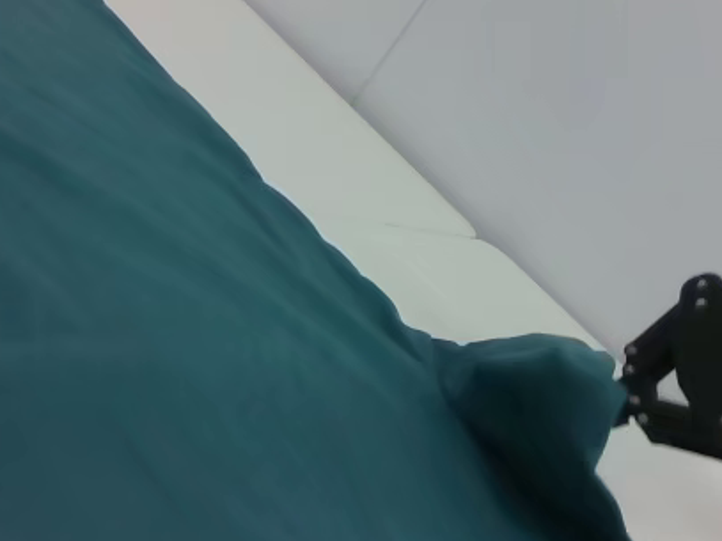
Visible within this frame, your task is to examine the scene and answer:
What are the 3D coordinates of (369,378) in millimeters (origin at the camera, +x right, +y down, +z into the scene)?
(5, 56, 556)

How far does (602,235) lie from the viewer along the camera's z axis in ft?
3.007

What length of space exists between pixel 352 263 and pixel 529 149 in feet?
1.119

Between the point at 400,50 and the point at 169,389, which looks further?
the point at 400,50

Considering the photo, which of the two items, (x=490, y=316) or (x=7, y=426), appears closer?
(x=7, y=426)

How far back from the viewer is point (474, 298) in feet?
2.592

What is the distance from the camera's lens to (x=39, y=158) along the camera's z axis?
52.3cm

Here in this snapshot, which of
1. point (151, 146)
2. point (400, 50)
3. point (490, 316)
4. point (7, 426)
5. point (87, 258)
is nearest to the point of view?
point (7, 426)

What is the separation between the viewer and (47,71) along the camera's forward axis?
619 millimetres

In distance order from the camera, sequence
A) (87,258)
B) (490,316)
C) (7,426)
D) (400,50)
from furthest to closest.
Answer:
(400,50)
(490,316)
(87,258)
(7,426)

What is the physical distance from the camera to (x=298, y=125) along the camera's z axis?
873 millimetres

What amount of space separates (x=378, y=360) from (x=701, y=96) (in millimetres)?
431

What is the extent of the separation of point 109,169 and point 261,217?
10.9 centimetres

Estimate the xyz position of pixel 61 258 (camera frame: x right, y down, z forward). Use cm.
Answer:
(-12.8, -0.5, 45.8)

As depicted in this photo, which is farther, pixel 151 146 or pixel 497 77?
pixel 497 77

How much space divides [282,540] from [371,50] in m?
0.718

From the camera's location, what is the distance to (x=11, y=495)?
1.063ft

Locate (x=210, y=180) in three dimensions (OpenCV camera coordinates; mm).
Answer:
(-90, -54, 643)

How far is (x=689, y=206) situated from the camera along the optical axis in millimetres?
876

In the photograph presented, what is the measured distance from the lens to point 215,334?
0.489 metres

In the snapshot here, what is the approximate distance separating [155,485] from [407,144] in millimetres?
686

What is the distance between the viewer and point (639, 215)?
35.39 inches

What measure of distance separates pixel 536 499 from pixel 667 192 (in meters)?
0.403
